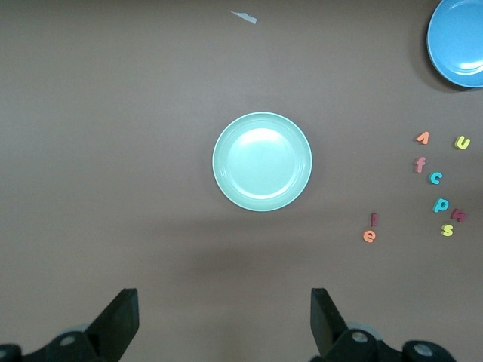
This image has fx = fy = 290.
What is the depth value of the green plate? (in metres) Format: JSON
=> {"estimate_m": 0.599}
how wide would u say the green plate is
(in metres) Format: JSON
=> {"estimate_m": 0.195}
